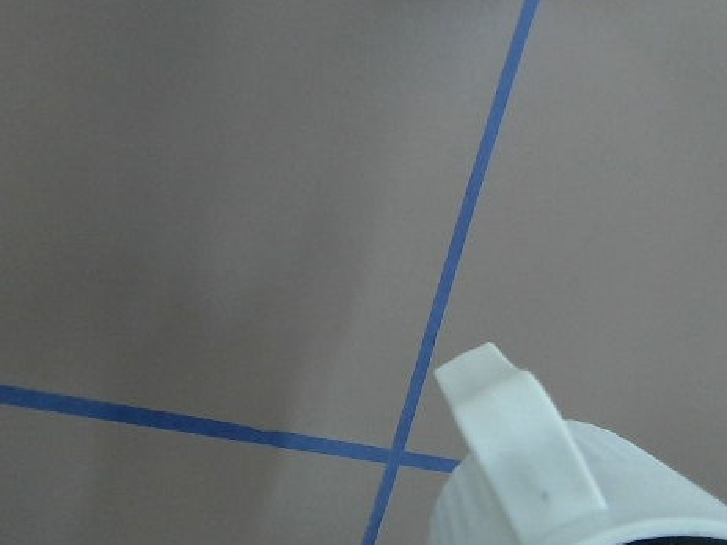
- Find which of the surface at 515,438 and the surface at 638,351 lies farther from the camera.
- The surface at 638,351.
- Find which of the surface at 719,14 and the surface at 8,35 lies farther from the camera.
- The surface at 719,14.
- Find which of the surface at 140,410 and the surface at 606,362 lies farther from the camera.
- The surface at 606,362.
- Looking at this photo, what's the depth of the surface at 641,76?
- 505 mm.
- Report the point-to-point distance between the surface at 606,362 and the surface at 515,438.
- 410 mm.
